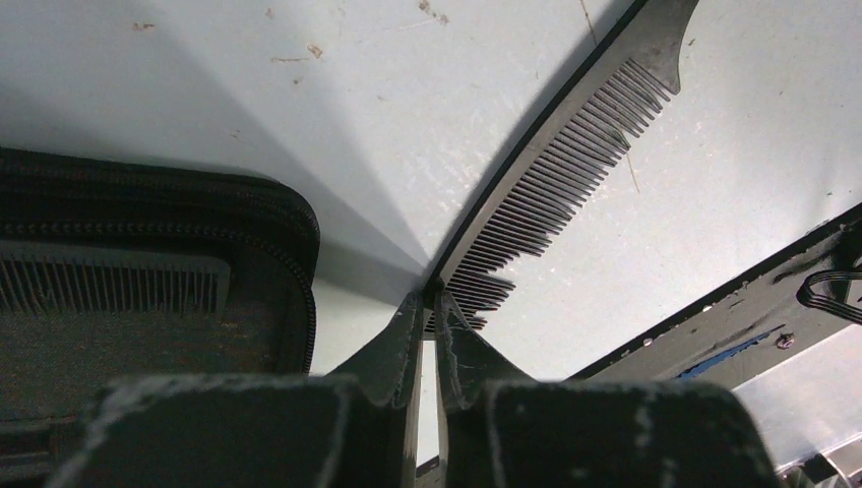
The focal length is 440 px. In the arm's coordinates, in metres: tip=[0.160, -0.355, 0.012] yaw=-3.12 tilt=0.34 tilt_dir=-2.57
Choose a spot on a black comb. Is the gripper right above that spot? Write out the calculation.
Black comb: pixel (606, 106)
Spot straight below the gripper: (427, 295)
Error right in the picture ≈ 0.052 m
Error up in the picture ≈ 0.062 m
Picture right, in the arm's axes = (cos(yaw), sin(yaw)) = (cos(-3.12), sin(-3.12)) = (-1.000, -0.022)
Picture up, in the arm's axes = (-sin(yaw), cos(yaw)) = (0.022, -1.000)
Move = error right × picture right + error up × picture up = 0.052 × (-1.000, -0.022) + 0.062 × (0.022, -1.000) = (-0.051, -0.063) m
Target = tip + move = (0.160, -0.355) + (-0.051, -0.063) = (0.109, -0.418) m
Length of the move = √((-0.051)² + (-0.063)²) = 0.081 m
Lined up (within 0.02 m)? 0.081 ≥ 0.02, so no
